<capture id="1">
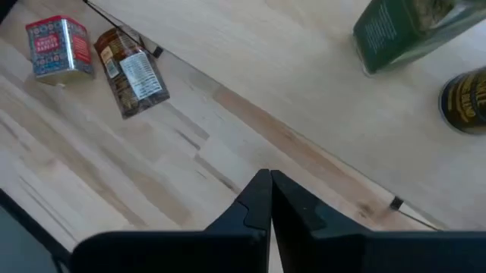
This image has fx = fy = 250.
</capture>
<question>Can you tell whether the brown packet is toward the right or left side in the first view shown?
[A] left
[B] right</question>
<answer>A</answer>
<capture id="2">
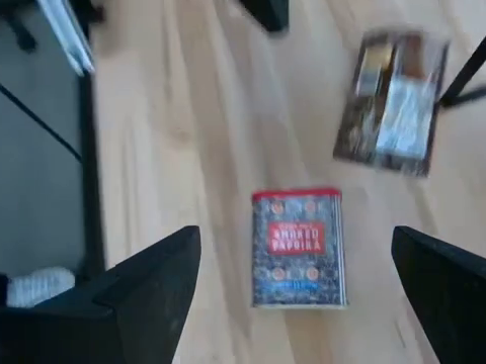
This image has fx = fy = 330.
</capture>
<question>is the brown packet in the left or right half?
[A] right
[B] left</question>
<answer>A</answer>
